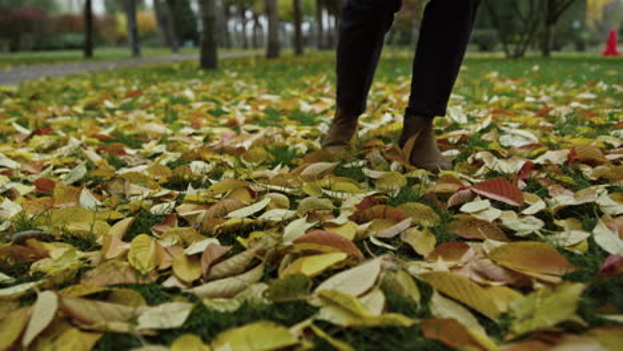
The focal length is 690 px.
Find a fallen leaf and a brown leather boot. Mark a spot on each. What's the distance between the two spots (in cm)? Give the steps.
Fallen leaf: at (165, 315), depth ≈ 93.5 cm
Brown leather boot: at (422, 144), depth ≈ 154.7 cm
Offset across the image ≈ 51.4 cm
Depth offset = 154.7 − 93.5 = 61.2 cm
Total distance = √(offset across the image² + depth offset²) = √(51.4² + 61.2²) = 79.9 cm
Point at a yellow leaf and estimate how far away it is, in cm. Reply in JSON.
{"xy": [356, 311], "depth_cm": 89.5}
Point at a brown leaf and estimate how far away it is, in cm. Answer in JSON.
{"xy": [531, 258], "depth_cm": 101.3}
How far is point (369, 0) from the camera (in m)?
1.509
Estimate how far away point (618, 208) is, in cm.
120.7
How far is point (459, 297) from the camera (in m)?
0.940
